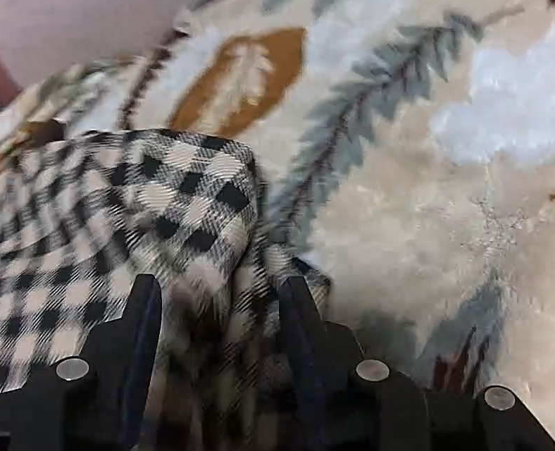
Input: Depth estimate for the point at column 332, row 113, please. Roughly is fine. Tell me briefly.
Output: Approximately 0.26 meters.
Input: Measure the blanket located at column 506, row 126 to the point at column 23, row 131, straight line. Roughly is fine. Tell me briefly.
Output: My estimate is 0.55 meters.
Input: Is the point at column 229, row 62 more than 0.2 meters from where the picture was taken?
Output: Yes.
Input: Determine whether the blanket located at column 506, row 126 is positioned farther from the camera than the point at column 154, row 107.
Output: No.
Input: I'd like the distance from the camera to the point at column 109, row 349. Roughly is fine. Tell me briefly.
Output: Looks like 0.09 meters.
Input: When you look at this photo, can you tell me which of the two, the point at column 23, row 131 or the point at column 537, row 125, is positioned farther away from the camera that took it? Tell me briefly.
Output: The point at column 23, row 131.
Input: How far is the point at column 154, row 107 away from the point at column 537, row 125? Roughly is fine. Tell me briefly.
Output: It comes to 0.32 meters.
